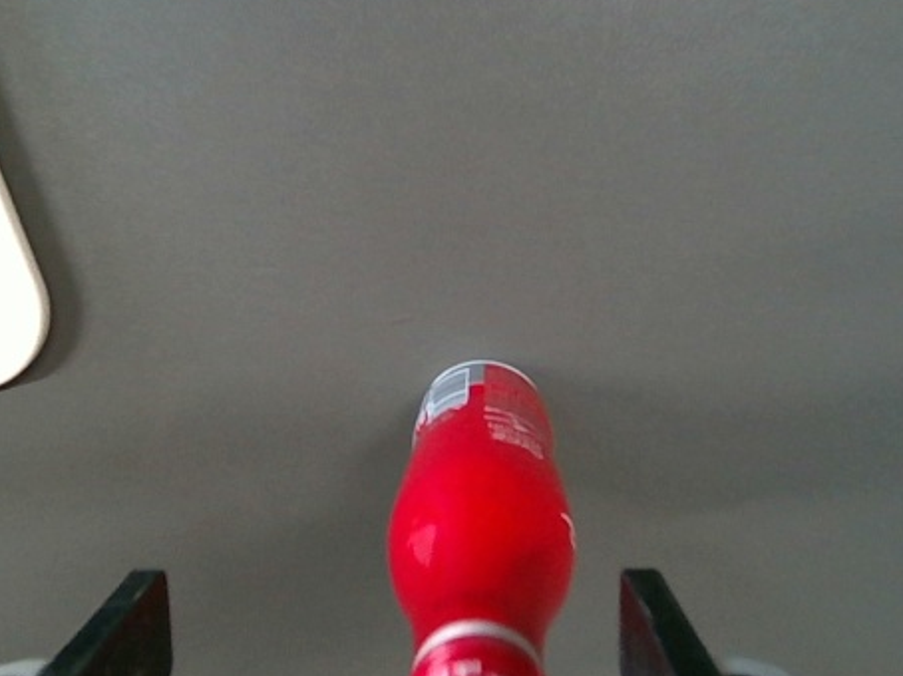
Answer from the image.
The lateral move that lines the hand up with the bottle at <476, 581> is 0.019 meters to the right.
